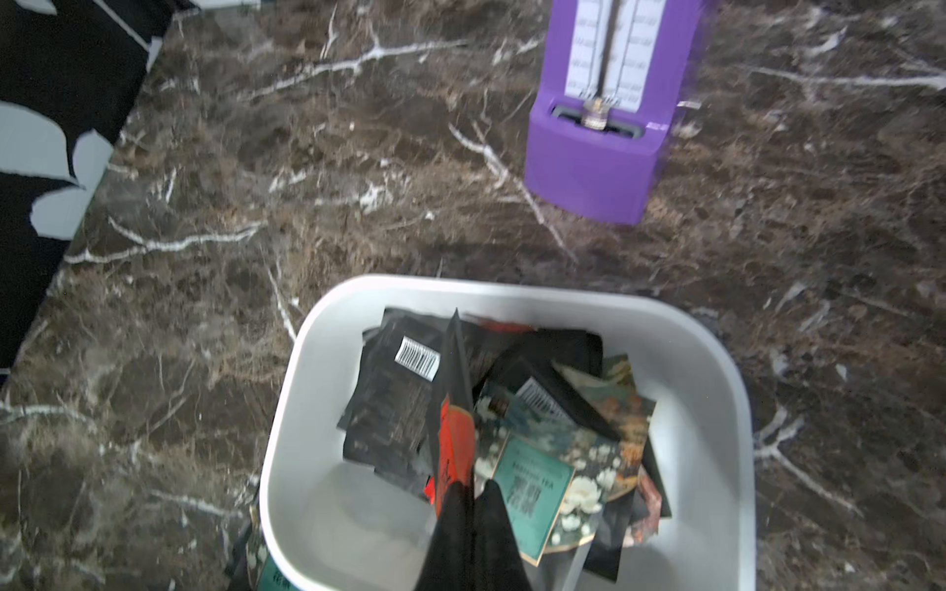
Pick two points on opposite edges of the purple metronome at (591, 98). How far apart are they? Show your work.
Actual span ≈ 7.7 cm
Endpoints: (538, 88), (673, 115)
Span in pixels = √((673 − 538)² + (115 − 88)²) = 138 px
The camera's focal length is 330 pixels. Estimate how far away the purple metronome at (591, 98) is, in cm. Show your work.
Depth = focal length × actual span ÷ span in pixels = 330 × 7.7 ÷ 138 = 18.4 cm
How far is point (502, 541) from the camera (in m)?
0.067
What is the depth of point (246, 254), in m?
0.327
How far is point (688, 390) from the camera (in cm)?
18.5
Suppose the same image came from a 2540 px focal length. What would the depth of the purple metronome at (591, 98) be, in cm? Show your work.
Depth = focal length × actual span ÷ span in pixels = 2540 × 7.7 ÷ 138 = 141.7 cm
